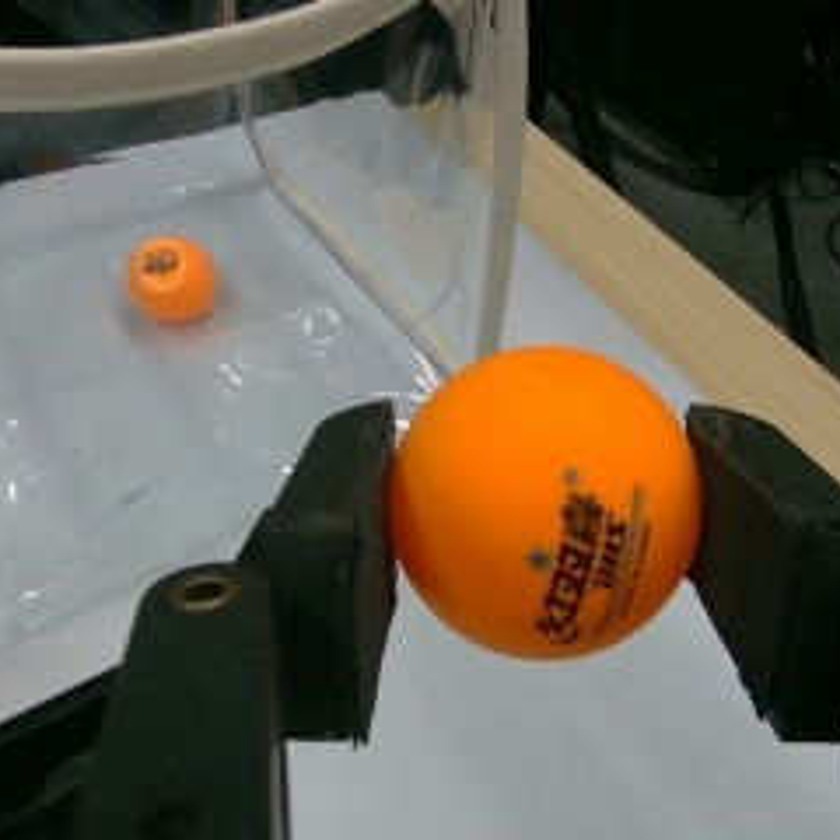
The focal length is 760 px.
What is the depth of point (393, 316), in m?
0.39
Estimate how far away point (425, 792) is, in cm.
26.0
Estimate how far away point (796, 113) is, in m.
1.60
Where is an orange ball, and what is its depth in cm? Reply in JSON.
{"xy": [173, 271], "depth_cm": 35.1}
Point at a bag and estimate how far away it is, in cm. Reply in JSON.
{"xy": [19, 446], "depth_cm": 32.1}
